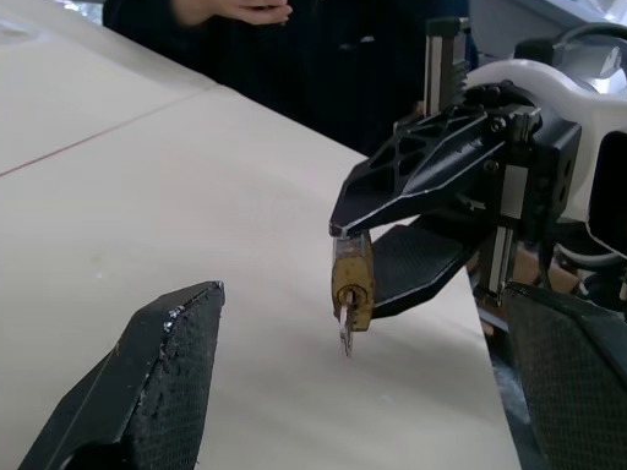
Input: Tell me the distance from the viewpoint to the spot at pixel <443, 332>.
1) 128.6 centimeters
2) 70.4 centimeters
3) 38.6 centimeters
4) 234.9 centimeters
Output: 3
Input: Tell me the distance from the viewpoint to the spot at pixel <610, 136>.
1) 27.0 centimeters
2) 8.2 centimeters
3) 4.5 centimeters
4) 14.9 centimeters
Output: 4
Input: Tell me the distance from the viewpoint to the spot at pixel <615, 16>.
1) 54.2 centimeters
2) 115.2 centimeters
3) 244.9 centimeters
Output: 2
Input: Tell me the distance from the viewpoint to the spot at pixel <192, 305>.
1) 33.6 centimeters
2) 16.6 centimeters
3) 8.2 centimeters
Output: 3
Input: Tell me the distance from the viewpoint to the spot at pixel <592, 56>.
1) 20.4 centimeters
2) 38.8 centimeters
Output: 1
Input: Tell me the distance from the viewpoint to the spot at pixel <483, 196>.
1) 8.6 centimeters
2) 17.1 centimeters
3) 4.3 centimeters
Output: 2
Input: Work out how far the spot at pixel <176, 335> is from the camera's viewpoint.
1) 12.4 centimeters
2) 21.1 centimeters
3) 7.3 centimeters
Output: 3
